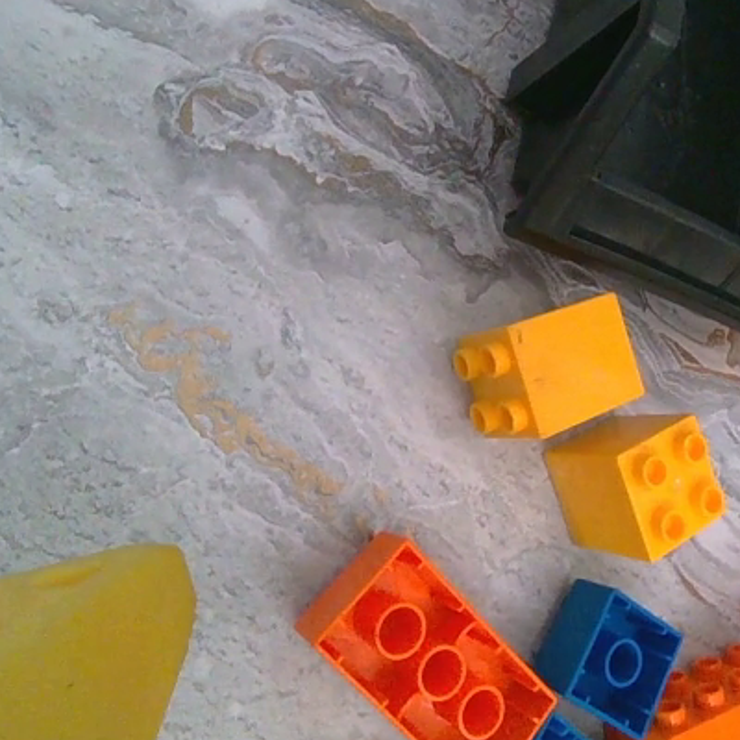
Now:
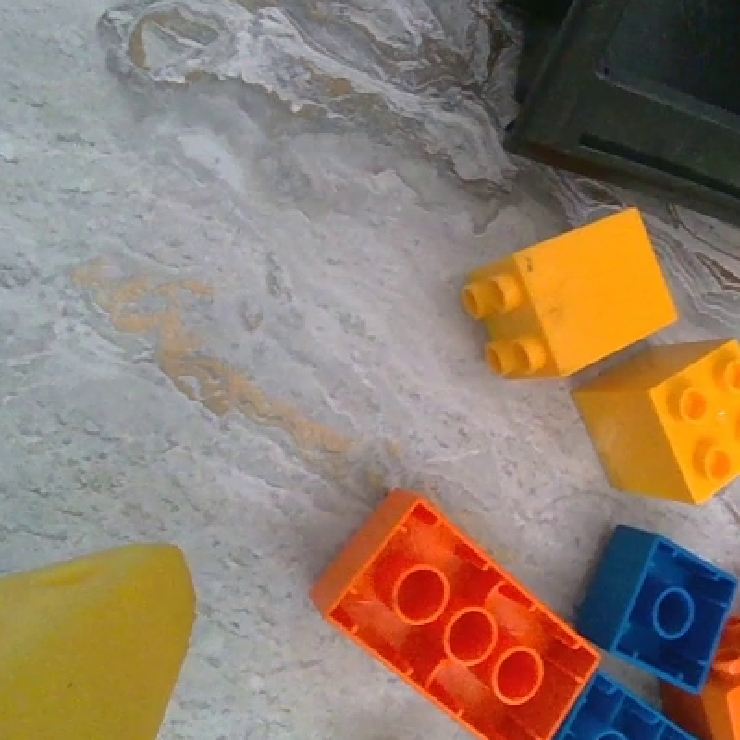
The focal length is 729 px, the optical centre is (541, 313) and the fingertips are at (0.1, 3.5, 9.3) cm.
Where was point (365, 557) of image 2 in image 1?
[352, 593]
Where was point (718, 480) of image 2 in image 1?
[672, 541]
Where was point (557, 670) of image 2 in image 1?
[516, 711]
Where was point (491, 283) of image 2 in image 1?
[484, 351]
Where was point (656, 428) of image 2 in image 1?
[620, 491]
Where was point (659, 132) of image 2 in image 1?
[640, 229]
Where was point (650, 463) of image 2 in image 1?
[611, 523]
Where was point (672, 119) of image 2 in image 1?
[652, 219]
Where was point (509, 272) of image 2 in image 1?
[501, 342]
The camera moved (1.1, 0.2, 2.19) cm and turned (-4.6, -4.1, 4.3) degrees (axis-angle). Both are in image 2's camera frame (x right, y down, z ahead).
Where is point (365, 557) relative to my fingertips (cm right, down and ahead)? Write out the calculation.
Match in image 1: (352, 593)
Lens distortion: small
With the camera's turn undone = (352, 593) rotated by (4.6, 4.1, -4.3) degrees = (429, 535)
Shift in x = 429 − 365 = 64 px
Pixels from centre = 429 − 541 = -112 px
Depth = (focal length × move right − pixels from centre × move ahead) ÷ shift = (729 × 1.1 − (-112) × 2.19) ÷ 64 = (801.9 − (-245.28)) ÷ 64 = 1047.18 ÷ 64 = 16.4 cm
Right of the camera = (x − centre x) × depth ÷ focal length = (365 − 541) × 16.4 ÷ 729 = -4.0 cm
Down from the camera = (y − centre y) × depth ÷ focal length = (557 − 313) × 16.4 ÷ 729 = 5.5 cm
From the fingertips = (right, down, depth) − fingertips = (-4.0, 5.5, 16.4) − (0.1, 3.5, 9.3) = (-4.1, 2.0, 7.1) cm
Between the fingers? no
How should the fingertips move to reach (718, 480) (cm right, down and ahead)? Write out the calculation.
Match in image 1: (672, 541)
Lens distortion: small
With the camera's turn undone = (672, 541) rotated by (4.6, 4.1, -4.3) degrees = (738, 469)
Shift in x = 738 − 718 = 20 px
Pixels from centre = 738 − 541 = 197 px
Depth = (focal length × move right − pixels from centre × move ahead) ÷ shift = (729 × 1.1 − 197 × 2.19) ÷ 20 = (801.9 − 431.43) ÷ 20 = 370.47 ÷ 20 = 18.5 cm
Right of the camera = (x − centre x) × depth ÷ focal length = (718 − 541) × 18.5 ÷ 729 = 4.5 cm
Down from the camera = (y − centre y) × depth ÷ focal length = (480 − 313) × 18.5 ÷ 729 = 4.2 cm
From the fingertips = (right, down, depth) − fingertips = (4.5, 4.2, 18.5) − (0.1, 3.5, 9.3) = (4.4, 0.7, 9.2) cm
Between the fingers? no
